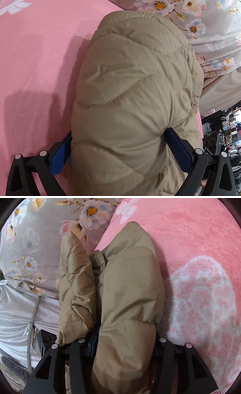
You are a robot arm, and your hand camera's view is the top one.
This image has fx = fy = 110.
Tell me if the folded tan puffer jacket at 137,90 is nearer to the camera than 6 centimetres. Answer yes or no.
No
